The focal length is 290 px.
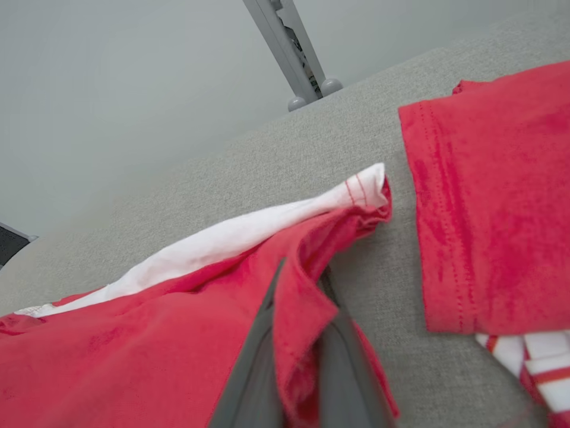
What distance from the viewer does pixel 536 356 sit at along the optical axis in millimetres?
90

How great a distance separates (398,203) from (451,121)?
51 millimetres

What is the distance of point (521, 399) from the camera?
0.10m

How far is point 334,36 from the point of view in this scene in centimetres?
51.6

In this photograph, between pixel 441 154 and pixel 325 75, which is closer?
pixel 441 154

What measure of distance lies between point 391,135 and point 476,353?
0.15 metres

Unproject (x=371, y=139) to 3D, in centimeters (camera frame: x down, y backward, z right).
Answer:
(-5.6, -22.5, 6.6)

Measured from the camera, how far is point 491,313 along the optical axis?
0.314 ft

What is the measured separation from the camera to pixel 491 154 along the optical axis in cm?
12.6

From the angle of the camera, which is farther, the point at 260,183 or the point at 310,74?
the point at 310,74

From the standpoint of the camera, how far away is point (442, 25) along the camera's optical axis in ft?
1.60

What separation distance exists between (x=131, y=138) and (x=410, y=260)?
2.249 ft

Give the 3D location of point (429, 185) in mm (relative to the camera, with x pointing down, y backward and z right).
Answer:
(-12, -127, 63)

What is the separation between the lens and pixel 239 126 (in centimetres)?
64.0

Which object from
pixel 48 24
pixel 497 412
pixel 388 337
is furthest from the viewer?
pixel 48 24

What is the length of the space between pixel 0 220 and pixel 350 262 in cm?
116.9

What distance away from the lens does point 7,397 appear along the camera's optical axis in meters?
0.16

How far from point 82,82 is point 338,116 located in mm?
554

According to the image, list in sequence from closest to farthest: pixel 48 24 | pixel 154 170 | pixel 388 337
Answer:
pixel 388 337 < pixel 48 24 < pixel 154 170

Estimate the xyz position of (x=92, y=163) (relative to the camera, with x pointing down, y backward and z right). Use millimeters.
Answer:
(-119, -730, -460)

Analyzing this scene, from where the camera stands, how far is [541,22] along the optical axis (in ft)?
0.74

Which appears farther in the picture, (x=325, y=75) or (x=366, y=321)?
(x=325, y=75)

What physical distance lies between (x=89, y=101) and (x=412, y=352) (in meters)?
0.72
